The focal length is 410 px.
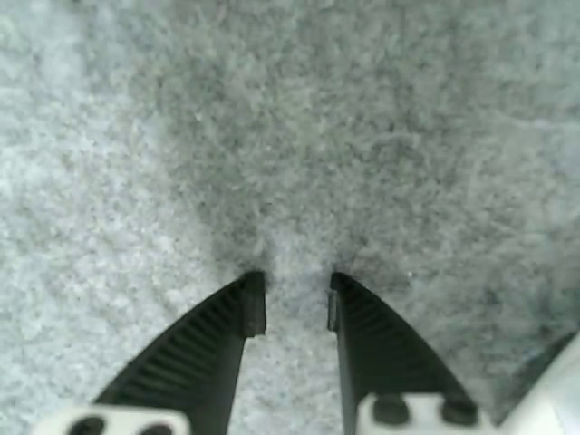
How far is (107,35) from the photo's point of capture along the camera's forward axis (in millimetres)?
86

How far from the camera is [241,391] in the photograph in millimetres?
146

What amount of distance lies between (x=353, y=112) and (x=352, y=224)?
0.101 ft

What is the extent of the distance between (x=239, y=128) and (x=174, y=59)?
2.0 cm

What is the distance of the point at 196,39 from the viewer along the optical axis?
3.43 inches

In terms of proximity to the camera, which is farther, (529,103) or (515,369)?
(515,369)

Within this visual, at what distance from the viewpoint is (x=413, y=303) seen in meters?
0.13

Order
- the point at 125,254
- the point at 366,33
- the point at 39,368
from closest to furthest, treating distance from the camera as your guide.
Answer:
1. the point at 366,33
2. the point at 125,254
3. the point at 39,368

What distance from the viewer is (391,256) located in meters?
0.12

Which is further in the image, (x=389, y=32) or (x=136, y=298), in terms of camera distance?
(x=136, y=298)

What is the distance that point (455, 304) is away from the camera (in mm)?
129

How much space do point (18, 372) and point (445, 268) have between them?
141 mm

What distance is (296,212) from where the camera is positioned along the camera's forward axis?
110mm

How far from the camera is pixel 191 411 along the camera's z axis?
0.08 metres

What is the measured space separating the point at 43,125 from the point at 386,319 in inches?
3.71

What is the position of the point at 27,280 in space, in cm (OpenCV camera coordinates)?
(-7.4, 1.8, 11.7)

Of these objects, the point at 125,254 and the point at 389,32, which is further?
the point at 125,254

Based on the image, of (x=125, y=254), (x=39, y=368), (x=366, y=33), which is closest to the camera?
(x=366, y=33)

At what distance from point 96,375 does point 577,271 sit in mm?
157

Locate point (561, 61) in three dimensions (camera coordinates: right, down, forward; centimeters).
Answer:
(6.2, -3.6, 9.3)

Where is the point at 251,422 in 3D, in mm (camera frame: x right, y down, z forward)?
(-14, 77, 155)

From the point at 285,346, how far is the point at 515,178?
85 millimetres

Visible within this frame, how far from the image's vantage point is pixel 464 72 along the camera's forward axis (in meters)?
0.09
